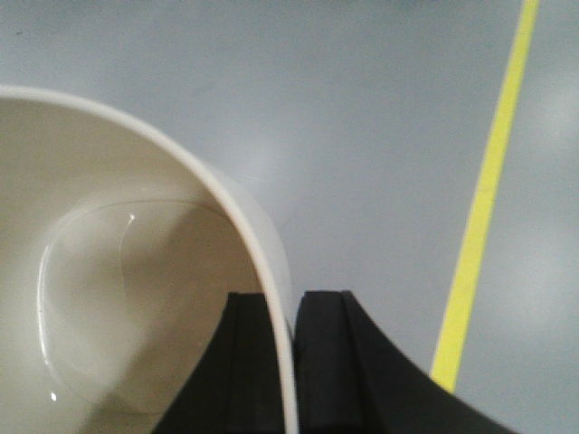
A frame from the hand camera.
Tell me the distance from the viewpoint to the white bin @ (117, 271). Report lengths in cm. Roughly 18.5 centimeters.
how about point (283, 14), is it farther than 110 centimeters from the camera yes
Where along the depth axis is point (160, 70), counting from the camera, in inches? Close to 72.0 inches.
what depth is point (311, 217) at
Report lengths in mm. 1329 millimeters or so.
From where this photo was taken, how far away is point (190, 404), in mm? Around 73 millimeters.
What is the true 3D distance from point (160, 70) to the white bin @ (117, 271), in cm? ~179.4 centimeters
